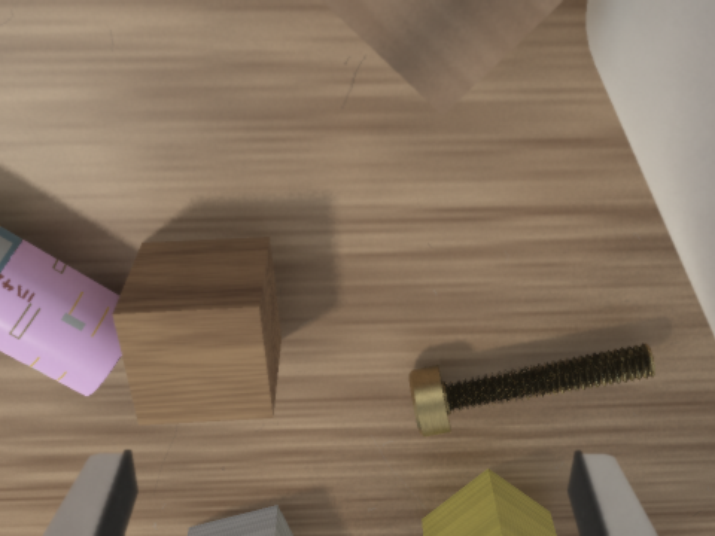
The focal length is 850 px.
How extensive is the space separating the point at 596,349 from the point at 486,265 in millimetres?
44

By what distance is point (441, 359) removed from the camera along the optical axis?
0.242m

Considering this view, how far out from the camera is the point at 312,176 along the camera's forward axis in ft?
0.695

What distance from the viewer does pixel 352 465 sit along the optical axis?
0.861 feet

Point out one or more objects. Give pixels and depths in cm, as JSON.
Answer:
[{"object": "bolt", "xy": [525, 381], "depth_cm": 23.1}, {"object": "battery", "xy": [18, 300], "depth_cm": 20.2}, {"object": "block", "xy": [200, 331], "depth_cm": 19.6}]

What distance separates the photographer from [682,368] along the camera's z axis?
0.245 metres

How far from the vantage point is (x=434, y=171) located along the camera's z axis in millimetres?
212

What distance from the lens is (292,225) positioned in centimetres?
21.9

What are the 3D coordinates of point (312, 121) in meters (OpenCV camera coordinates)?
(-0.011, -0.035, 0.204)

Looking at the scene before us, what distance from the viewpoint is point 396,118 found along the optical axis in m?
0.204

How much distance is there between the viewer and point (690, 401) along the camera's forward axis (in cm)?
25.2

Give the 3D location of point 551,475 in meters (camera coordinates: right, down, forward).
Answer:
(0.062, 0.066, 0.266)

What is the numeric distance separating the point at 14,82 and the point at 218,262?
62 mm

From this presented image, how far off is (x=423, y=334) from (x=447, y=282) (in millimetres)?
18

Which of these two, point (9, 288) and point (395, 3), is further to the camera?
point (9, 288)
